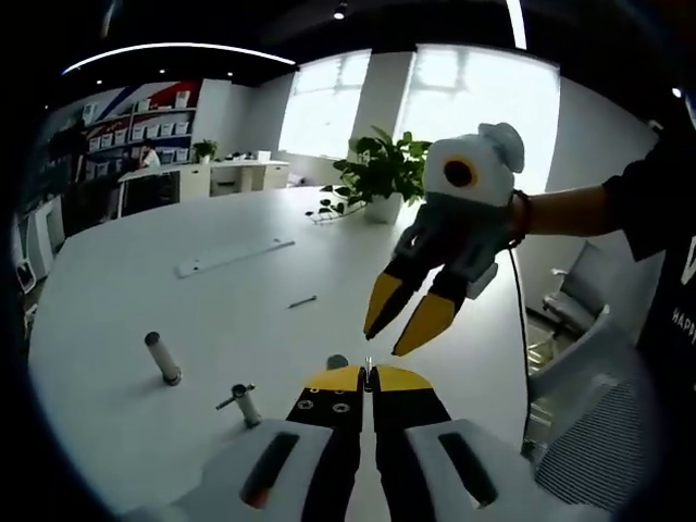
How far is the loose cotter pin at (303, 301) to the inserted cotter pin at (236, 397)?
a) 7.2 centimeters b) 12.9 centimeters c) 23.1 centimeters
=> c
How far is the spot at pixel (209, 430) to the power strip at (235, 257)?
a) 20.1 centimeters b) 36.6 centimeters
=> b
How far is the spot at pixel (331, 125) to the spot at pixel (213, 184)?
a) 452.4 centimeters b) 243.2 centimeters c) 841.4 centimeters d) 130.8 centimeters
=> b
